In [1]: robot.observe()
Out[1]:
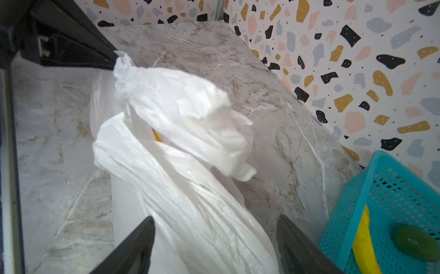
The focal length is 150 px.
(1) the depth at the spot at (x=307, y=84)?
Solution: 53.1 cm.
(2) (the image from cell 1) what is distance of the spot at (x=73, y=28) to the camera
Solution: 14.0 cm.
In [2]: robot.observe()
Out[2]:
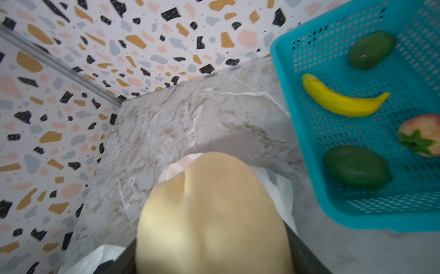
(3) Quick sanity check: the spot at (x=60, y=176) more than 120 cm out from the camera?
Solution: No.
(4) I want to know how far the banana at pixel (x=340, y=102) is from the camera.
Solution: 29.9 cm.
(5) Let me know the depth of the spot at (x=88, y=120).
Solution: 69.0 cm.
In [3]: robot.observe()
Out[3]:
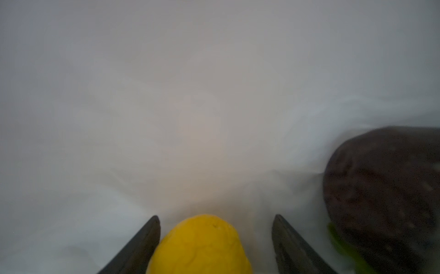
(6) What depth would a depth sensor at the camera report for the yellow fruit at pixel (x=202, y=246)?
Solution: 7.4 cm.
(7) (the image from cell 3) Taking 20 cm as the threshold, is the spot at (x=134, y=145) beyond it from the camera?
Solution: No.
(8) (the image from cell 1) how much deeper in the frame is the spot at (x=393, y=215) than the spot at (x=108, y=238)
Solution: 12.0 cm.
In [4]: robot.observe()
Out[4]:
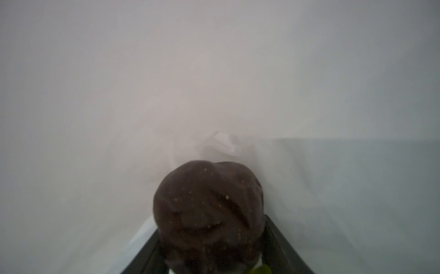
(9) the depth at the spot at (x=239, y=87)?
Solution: 14.0 cm.
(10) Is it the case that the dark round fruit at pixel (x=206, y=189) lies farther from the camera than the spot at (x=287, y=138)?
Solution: No.
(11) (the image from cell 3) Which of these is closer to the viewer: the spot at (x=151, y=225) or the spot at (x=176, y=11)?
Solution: The spot at (x=151, y=225).
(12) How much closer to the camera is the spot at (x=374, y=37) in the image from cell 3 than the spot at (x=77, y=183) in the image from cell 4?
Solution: 4.4 cm.
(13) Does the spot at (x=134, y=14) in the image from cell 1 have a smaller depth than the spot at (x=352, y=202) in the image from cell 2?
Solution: No.
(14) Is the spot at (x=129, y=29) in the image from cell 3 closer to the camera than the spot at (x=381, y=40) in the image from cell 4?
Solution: No.
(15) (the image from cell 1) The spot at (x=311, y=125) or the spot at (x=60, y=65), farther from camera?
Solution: The spot at (x=311, y=125).
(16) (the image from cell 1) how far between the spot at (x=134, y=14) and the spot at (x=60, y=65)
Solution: 56.0 cm.
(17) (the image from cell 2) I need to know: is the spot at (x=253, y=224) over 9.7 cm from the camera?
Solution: No.
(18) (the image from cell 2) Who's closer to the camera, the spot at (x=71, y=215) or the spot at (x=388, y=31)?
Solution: The spot at (x=388, y=31).
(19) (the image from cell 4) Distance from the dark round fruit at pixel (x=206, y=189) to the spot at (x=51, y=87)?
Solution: 27.9 cm.
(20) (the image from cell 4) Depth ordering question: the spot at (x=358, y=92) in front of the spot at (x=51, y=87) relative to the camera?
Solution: Yes.
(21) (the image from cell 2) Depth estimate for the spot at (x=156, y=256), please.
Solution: 5.8 cm.
